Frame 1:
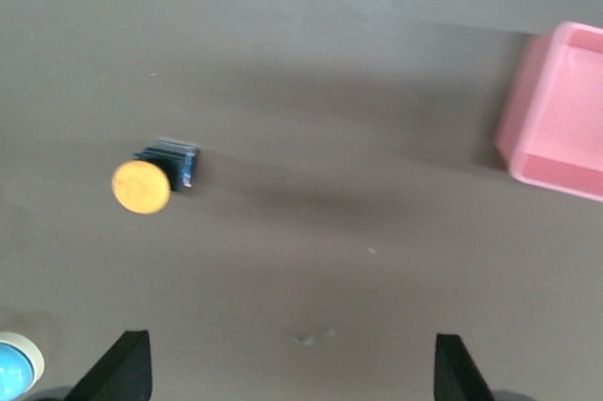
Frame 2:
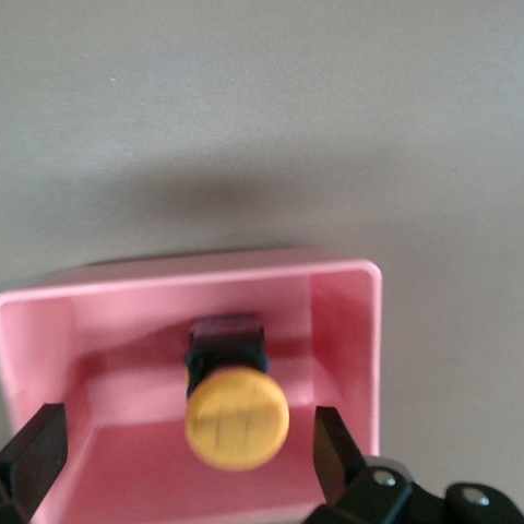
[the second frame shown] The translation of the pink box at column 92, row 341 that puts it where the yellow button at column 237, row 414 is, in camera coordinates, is 0.076 m to the right, 0.013 m down and 0.074 m back.
